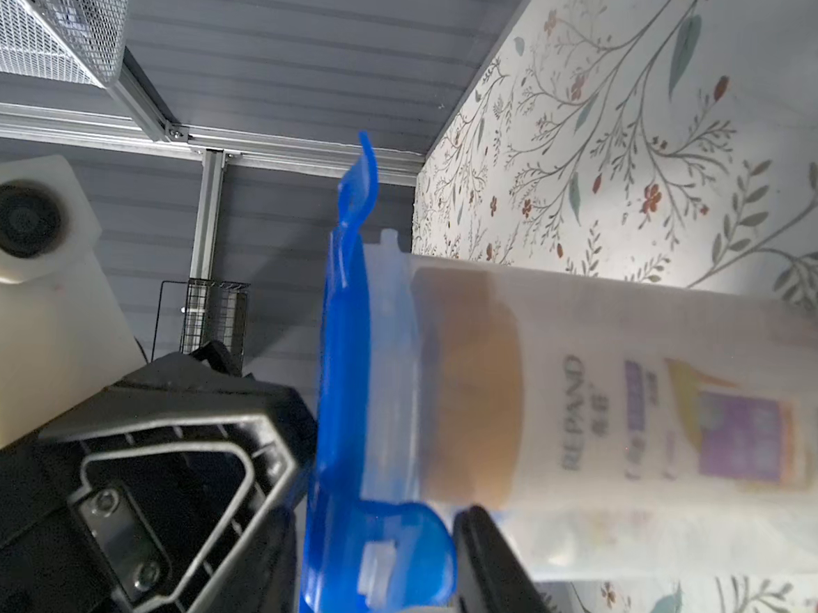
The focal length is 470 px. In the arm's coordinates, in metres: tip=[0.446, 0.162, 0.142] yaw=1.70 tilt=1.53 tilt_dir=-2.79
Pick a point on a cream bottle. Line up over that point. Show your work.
Cream bottle: at (674, 426)
Where the gripper would land: (528, 543)
Error right in the image: about 0.018 m
Error up in the image: about 0.019 m
Image right, in the arm's axes = (cos(yaw), sin(yaw)) = (cos(1.70), sin(1.70)) = (-0.129, 0.992)
Image up, in the arm's axes = (-sin(yaw), cos(yaw)) = (-0.992, -0.129)
Move = error right * image right + error up * image up = 0.018 * (-0.129, 0.992) + 0.019 * (-0.992, -0.129) = (-0.021, 0.015) m
Target = tip + move = (0.446, 0.162) + (-0.021, 0.015) = (0.425, 0.177) m
Length of the move = sqrt((-0.021)^2 + 0.015^2) = 0.026 m
Lined up before moving (within 0.02 m)? 0.026 >= 0.02, so no
